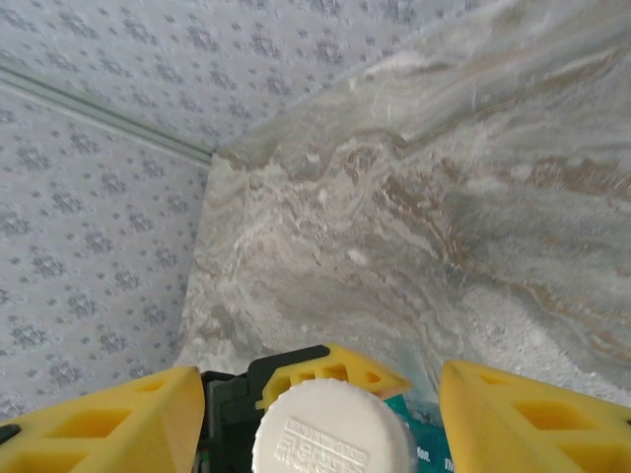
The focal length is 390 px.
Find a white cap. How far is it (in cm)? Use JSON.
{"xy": [322, 423], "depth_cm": 10.9}
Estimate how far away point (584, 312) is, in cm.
26.5
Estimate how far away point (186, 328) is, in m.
0.708
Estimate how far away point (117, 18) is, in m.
0.505
